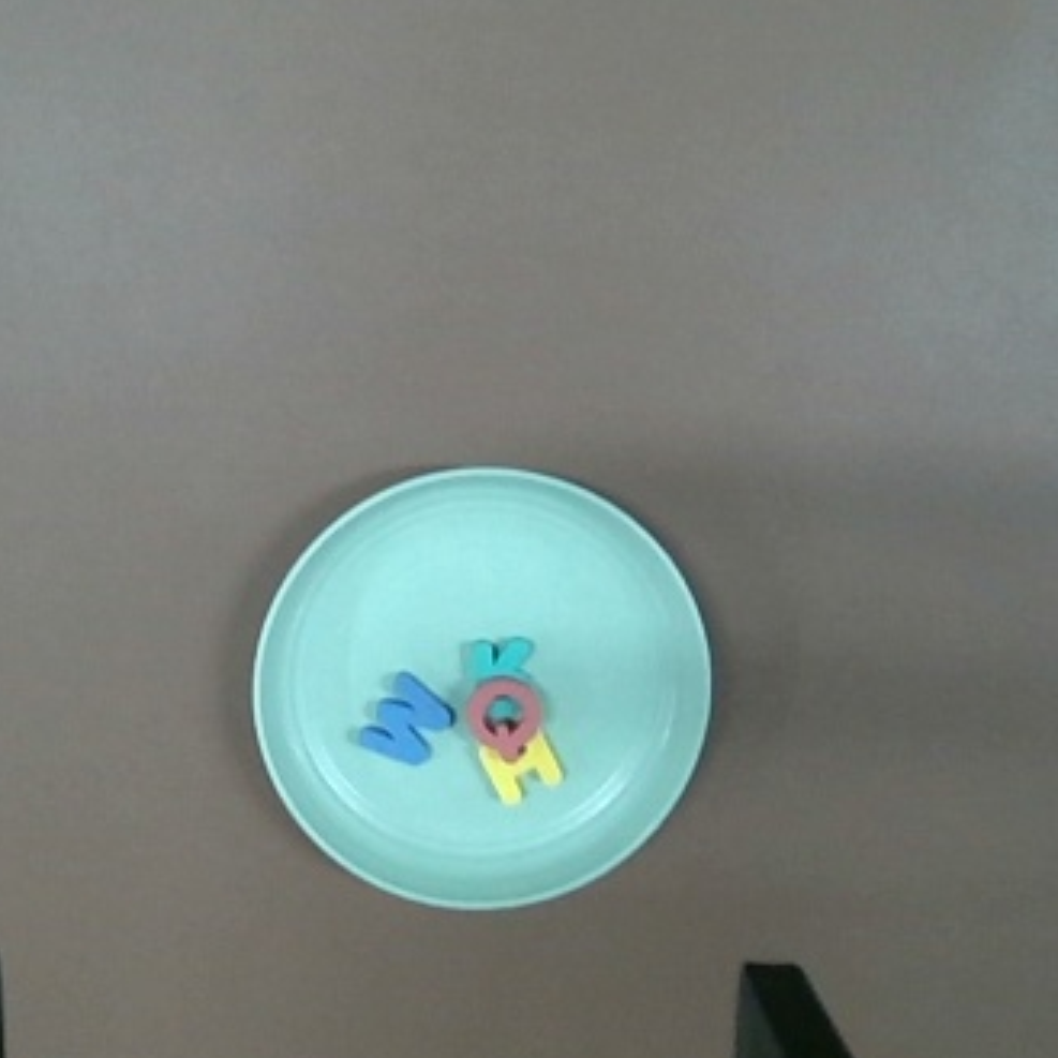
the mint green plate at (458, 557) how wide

Around 20.0 centimeters.

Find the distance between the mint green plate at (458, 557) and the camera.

Around 55.5 centimeters.

